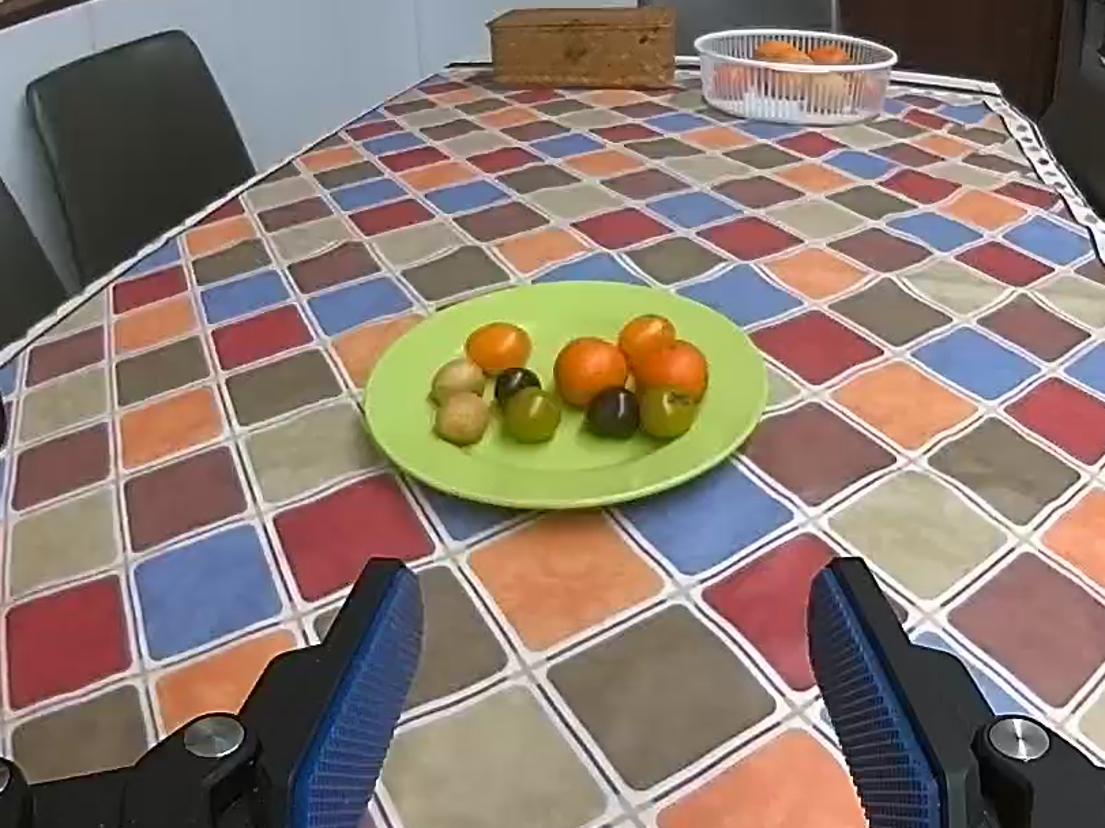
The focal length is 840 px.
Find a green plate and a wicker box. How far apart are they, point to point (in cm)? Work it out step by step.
Green plate: at (575, 469), depth ≈ 40.9 cm
Wicker box: at (545, 45), depth ≈ 110.0 cm
Gap in the image plane ≈ 48.0 cm
Depth gap = 110.0 - 40.9 = 69.1 cm
Distance = sqrt(gap in the image plane^2 + depth gap^2) = sqrt(48.0^2 + 69.1^2) = 84.1 cm
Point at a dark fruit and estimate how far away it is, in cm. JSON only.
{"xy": [613, 414], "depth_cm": 42.2}
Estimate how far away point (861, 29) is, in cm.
235.9
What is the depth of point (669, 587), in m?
0.347
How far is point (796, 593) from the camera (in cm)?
34.3
